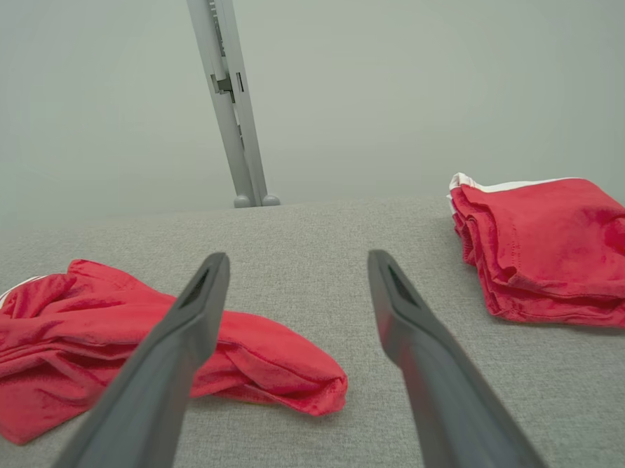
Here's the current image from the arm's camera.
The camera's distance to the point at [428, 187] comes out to 75 centimetres.
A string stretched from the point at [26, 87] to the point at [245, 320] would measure 81 centimetres.
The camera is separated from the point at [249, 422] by 22 centimetres.
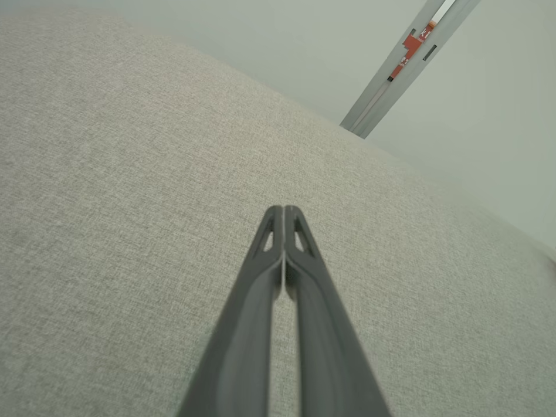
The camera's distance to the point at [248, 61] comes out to 67 centimetres.
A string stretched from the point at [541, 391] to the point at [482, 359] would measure 7 centimetres.
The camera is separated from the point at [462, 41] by 57 centimetres.
